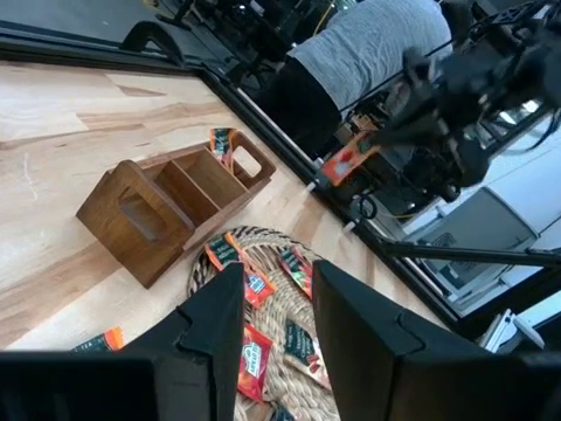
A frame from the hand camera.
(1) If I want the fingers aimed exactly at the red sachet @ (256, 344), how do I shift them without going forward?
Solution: 0.3 cm left and 14.9 cm down.
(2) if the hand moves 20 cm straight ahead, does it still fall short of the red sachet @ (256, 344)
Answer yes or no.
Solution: No.
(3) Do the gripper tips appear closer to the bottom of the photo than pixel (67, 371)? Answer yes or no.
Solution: No.
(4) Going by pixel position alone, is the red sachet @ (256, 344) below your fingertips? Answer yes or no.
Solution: Yes.
